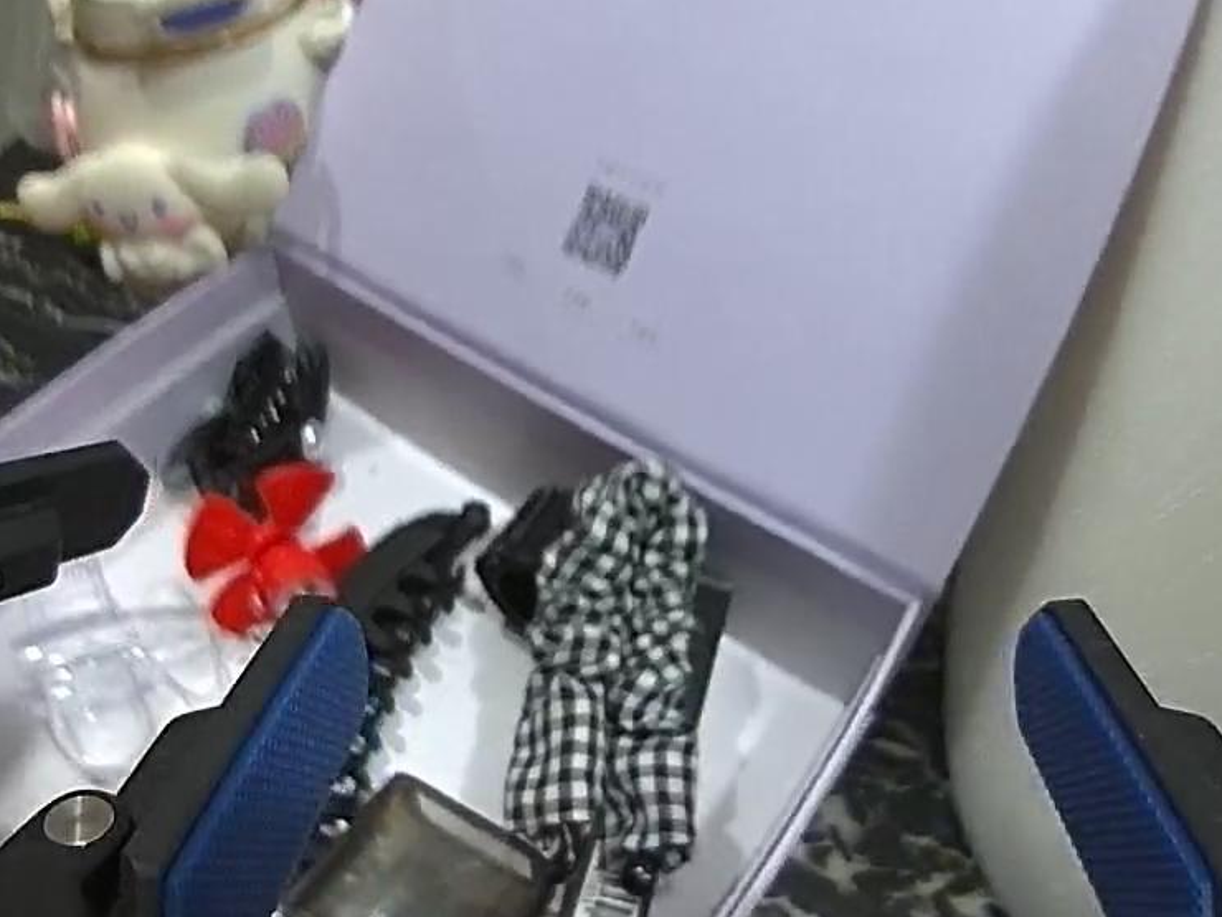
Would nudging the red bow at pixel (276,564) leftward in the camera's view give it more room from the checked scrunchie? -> Yes.
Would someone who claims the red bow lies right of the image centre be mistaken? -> Yes.
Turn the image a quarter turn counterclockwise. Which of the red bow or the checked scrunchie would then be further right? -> The checked scrunchie.
